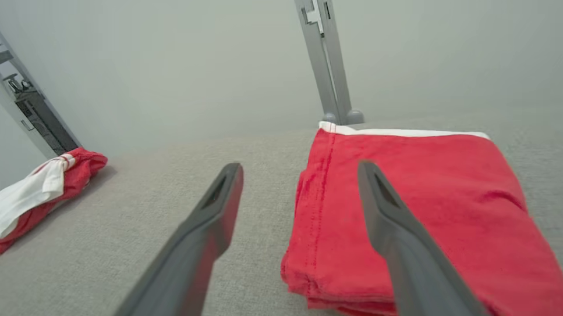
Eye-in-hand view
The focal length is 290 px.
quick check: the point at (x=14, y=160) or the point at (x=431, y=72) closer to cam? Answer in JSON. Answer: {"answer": "point at (x=431, y=72)"}
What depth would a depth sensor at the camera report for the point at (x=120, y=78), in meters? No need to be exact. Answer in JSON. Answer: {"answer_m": 0.90}
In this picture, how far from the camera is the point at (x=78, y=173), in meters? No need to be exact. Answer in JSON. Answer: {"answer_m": 0.46}
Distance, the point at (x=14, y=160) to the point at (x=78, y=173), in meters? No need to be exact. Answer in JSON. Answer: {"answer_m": 0.54}
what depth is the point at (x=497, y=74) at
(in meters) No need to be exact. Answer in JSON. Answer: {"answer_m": 0.57}
